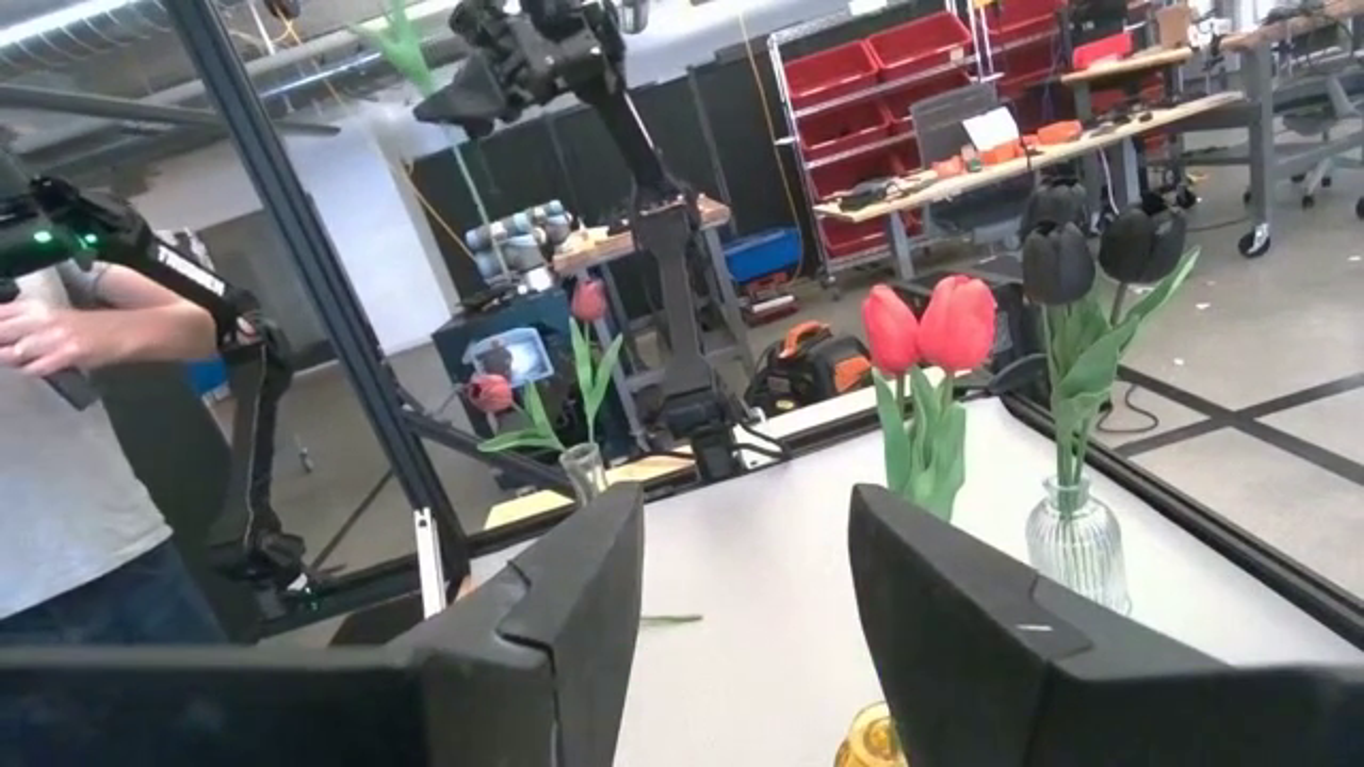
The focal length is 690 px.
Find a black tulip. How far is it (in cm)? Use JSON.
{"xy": [1058, 263], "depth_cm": 35.7}
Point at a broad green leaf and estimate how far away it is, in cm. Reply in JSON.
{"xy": [887, 412], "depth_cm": 36.2}
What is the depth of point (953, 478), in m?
0.349
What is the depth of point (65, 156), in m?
4.445
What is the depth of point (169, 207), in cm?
473.2
